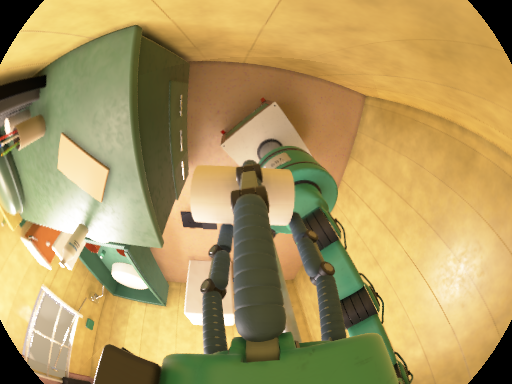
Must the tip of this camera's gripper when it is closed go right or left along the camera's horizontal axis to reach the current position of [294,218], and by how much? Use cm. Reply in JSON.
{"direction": "right", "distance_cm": 3.9}

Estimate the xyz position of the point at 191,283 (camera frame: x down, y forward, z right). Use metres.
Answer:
(1.197, 1.929, -0.844)

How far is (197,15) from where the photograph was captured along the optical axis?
11.55 inches

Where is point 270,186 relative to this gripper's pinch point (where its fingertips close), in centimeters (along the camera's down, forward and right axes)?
(-2.6, -1.1, 1.2)

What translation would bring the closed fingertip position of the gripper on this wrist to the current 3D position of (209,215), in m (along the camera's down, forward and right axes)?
(0.002, -0.011, -0.047)

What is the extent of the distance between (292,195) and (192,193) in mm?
95

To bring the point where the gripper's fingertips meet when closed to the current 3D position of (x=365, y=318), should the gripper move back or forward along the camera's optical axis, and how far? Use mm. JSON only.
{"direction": "forward", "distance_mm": 127}

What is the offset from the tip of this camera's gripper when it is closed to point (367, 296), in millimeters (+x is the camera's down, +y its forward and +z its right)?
(251, 150, 288)

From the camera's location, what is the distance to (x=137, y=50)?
321 mm

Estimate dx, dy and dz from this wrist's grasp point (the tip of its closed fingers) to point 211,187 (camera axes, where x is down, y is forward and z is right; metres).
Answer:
(-0.025, -0.017, -0.043)

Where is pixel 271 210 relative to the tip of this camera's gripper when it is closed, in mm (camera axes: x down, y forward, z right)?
(-3, -10, 13)

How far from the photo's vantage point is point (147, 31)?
0.333m

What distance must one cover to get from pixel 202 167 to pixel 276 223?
97 mm

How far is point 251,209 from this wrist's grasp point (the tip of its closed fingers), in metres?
0.105

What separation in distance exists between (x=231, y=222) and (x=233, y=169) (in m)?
0.054

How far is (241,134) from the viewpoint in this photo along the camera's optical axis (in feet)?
3.662

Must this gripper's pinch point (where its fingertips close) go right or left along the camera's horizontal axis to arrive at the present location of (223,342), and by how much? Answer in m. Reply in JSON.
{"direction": "left", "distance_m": 0.022}

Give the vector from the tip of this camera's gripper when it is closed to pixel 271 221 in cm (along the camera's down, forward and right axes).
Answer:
(0.9, -0.2, 1.4)

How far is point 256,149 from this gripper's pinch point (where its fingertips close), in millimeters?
1065

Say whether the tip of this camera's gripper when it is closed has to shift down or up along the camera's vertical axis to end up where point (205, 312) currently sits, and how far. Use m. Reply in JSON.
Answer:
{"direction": "down", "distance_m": 0.065}
